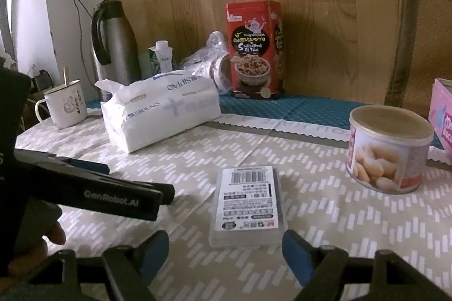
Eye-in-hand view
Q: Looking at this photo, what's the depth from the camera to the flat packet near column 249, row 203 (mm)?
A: 188 millimetres
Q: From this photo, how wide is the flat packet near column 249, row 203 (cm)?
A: 5.0 centimetres
